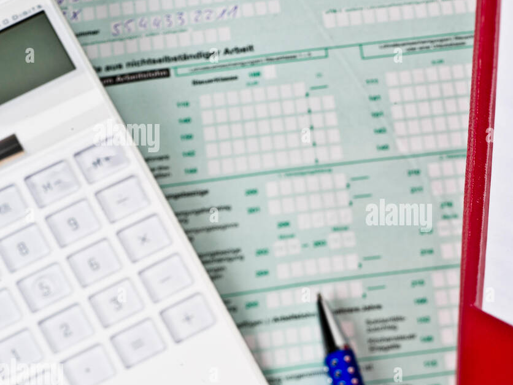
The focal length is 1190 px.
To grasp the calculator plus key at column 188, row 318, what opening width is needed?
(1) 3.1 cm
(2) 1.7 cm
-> 2
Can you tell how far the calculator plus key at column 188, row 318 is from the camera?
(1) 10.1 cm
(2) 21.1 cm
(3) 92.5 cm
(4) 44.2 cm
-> 4
